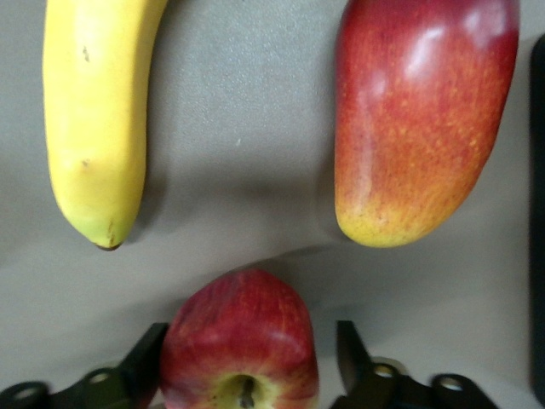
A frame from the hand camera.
Depth order question: does the spot at [206, 84] come after the apple at pixel [241, 342] going away from the camera? Answer yes or no.
yes

Between the apple at pixel [241, 342] and the spot at [531, 23], how far is it, in m?
0.194 metres

Is it the spot at [146, 386] or the spot at [200, 195] that's farther from the camera?
the spot at [200, 195]

